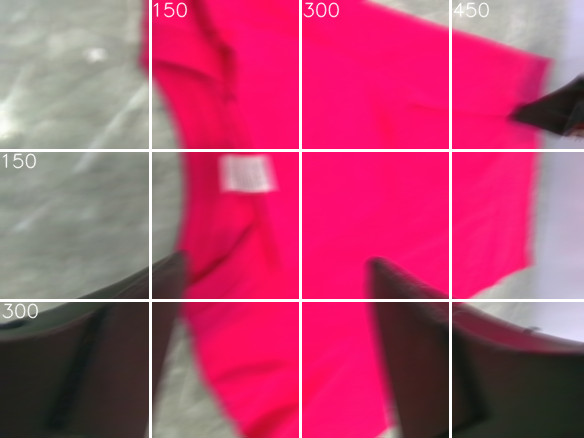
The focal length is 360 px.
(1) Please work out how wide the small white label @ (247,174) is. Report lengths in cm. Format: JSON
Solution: {"answer_cm": 2.6}
